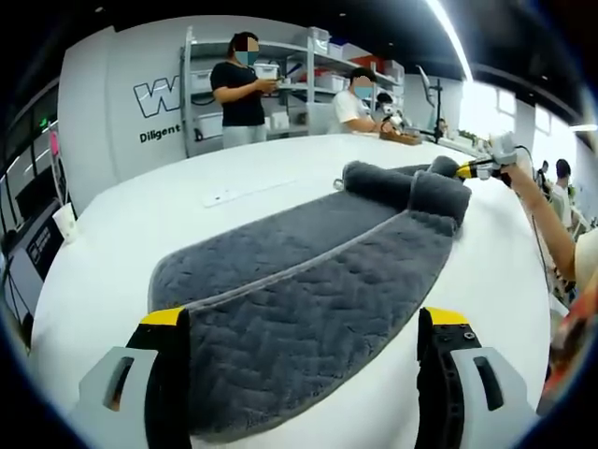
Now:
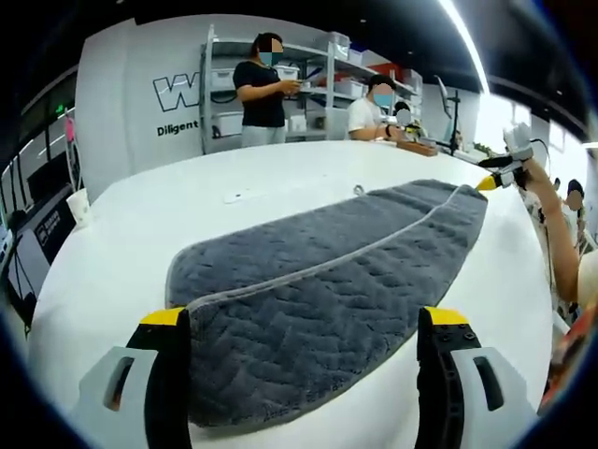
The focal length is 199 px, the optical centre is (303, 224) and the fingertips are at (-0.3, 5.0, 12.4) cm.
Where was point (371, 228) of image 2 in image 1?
[351, 223]
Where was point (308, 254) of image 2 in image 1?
[286, 255]
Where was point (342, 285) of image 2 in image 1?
[320, 286]
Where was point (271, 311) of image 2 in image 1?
[248, 318]
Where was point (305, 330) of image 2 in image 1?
[282, 335]
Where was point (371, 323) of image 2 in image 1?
[351, 324]
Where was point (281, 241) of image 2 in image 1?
[258, 243]
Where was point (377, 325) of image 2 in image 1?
[358, 326]
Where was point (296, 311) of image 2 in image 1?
[273, 315]
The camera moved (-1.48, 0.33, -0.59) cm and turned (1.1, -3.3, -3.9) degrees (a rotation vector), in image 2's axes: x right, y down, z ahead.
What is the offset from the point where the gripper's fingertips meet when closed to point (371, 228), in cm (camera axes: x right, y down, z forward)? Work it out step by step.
Same point in image 1: (351, 223)
Lens distortion: small
With the camera's turn undone = (351, 223) rotated by (-1.1, 3.3, 3.9) degrees = (363, 231)
Shift in x = 363 − 371 = -8 px, too small to triangulate
Depth ≈ 27.5 cm
Right of the camera ≈ 9.8 cm
Down from the camera ≈ 0.7 cm
Offset = (right, down, depth) − fingertips = (9.8, 0.7, 27.5) − (-0.3, 5.0, 12.4) = (10.1, -4.3, 15.1) cm
Between the fingers? no
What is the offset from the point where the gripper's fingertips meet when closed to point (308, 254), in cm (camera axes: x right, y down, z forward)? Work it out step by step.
Same point in image 1: (286, 255)
Lens distortion: small
With the camera's turn undone = (286, 255) rotated by (-1.1, 3.3, 3.9) degrees = (295, 258)
Shift in x = 295 − 308 = -13 px
Pixels from centre = 295 − 303 = -8 px
Depth = (focal length × move right − pixels from centre × move ahead) ÷ shift = (199 × (-1.48) − (-8) × (-0.59)) ÷ (-13) = (-294.52 − 4.72) ÷ (-13) = -299.24 ÷ (-13) = 23.0 cm
Right of the camera = (x − centre x) × depth ÷ focal length = (308 − 303) × 23.0 ÷ 199 = 0.6 cm
Down from the camera = (y − centre y) × depth ÷ focal length = (254 − 224) × 23.0 ÷ 199 = 3.5 cm
Offset = (right, down, depth) − fingertips = (0.6, 3.5, 23.0) − (-0.3, 5.0, 12.4) = (0.9, -1.5, 10.6) cm
Between the fingers? no
